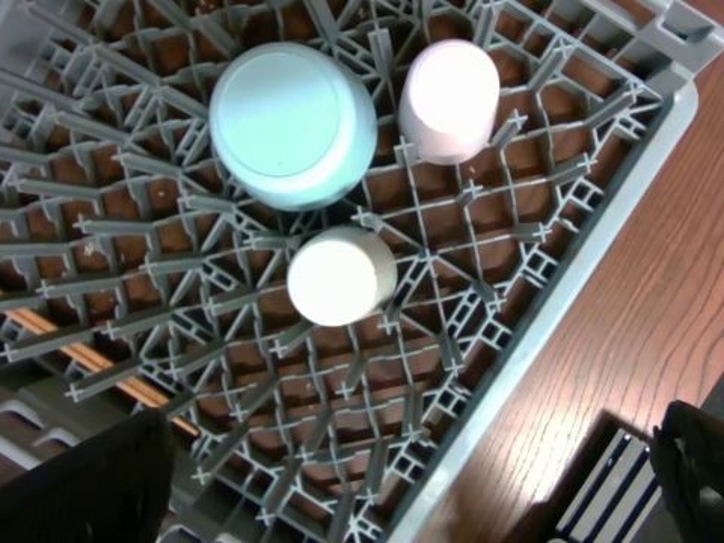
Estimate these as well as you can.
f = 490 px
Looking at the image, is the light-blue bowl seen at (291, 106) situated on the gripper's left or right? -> left
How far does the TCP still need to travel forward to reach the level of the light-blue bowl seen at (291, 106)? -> 26.1 centimeters
